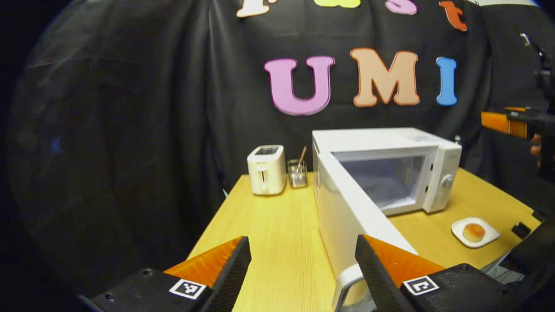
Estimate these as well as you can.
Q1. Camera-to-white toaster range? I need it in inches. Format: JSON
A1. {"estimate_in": 29.2}

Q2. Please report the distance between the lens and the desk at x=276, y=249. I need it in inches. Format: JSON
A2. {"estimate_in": 18.5}

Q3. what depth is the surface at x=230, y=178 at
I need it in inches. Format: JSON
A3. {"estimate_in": 43.0}

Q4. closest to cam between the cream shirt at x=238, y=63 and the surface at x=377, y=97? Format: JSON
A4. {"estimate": null}

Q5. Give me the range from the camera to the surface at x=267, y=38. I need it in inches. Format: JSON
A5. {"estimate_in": 32.2}

